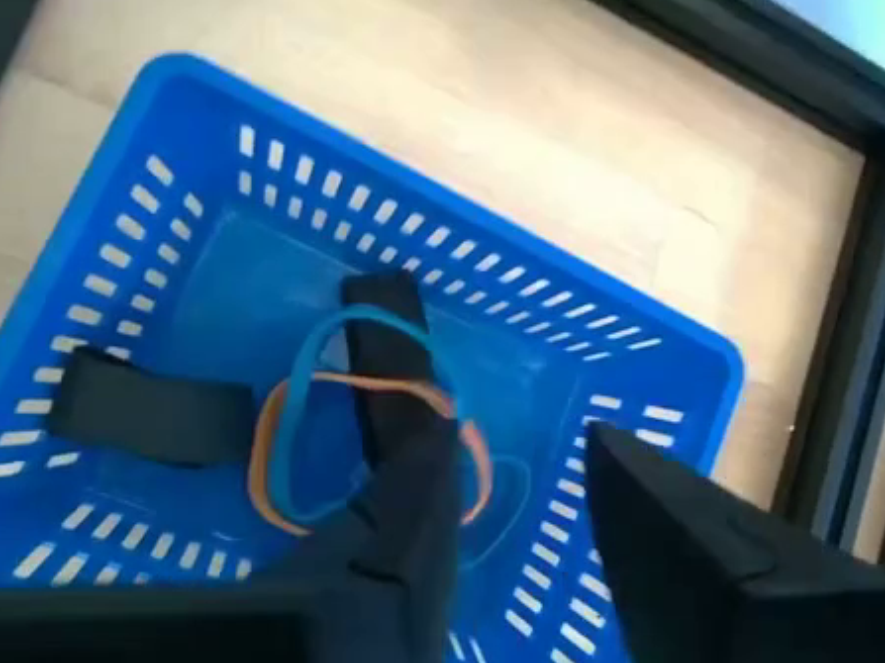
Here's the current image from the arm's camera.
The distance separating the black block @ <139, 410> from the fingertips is 88 millimetres.
